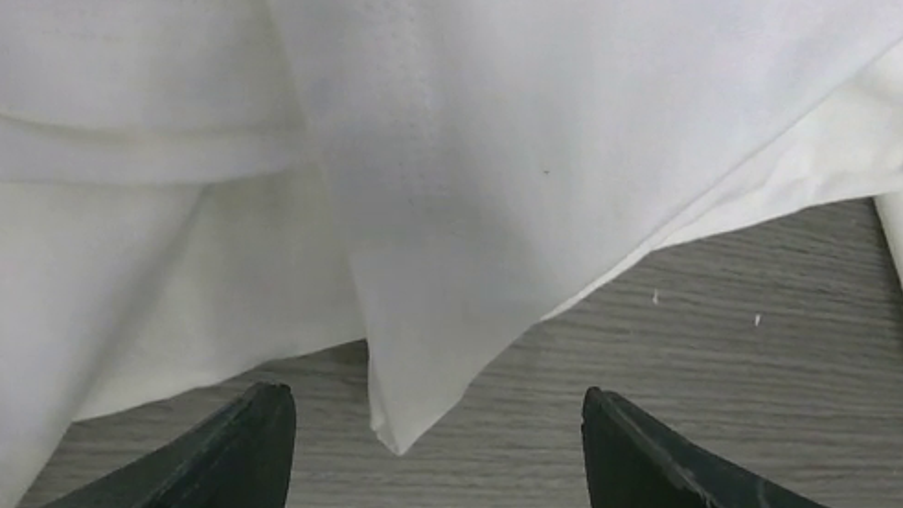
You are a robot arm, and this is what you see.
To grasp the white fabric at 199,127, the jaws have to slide left.
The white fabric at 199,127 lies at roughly 13 centimetres from the camera.
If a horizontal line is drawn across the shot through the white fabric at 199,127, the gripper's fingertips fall below it.
